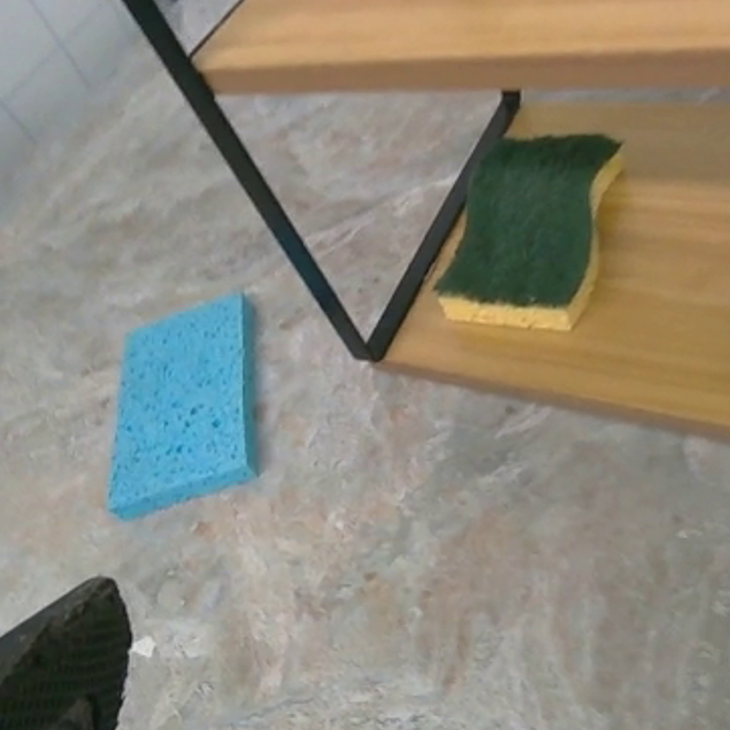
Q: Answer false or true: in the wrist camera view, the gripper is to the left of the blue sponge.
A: false
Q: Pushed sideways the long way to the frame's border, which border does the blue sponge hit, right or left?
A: right
